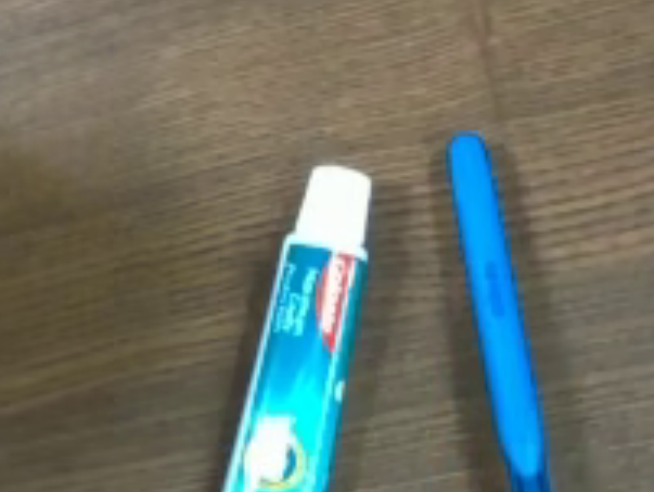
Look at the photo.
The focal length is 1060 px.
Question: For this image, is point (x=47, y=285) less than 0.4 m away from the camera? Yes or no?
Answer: Yes.

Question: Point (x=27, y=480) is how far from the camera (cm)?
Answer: Its depth is about 28.3 cm.

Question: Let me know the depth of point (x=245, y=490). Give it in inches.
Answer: It's 10.1 in away.

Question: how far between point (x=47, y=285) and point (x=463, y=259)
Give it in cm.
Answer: Around 11.8 cm.

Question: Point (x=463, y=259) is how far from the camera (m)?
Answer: It's about 0.269 m away.

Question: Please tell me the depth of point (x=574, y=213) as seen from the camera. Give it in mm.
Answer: About 281 mm.

